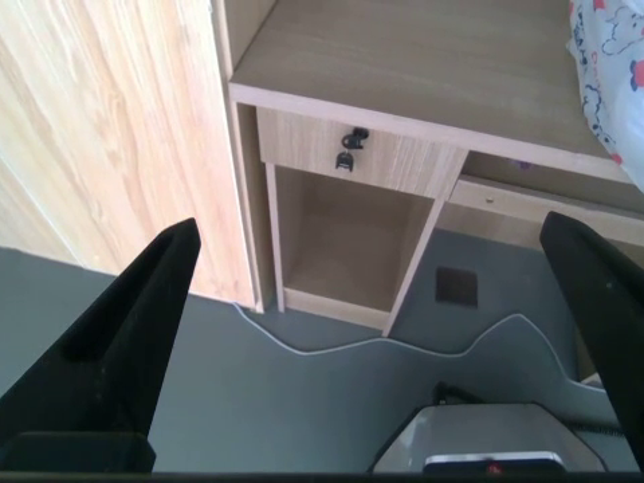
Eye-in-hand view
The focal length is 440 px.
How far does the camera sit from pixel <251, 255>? 894 millimetres.
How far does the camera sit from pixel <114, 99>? 623 millimetres.
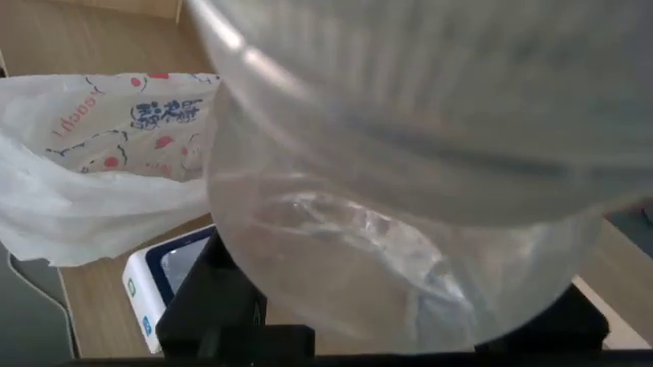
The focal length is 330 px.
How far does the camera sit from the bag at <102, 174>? 324 millimetres.
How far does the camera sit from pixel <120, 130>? 441 millimetres.
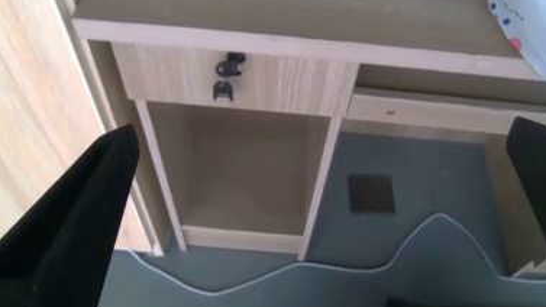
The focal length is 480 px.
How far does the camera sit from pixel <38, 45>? 540 millimetres.
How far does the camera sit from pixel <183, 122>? 901 millimetres.
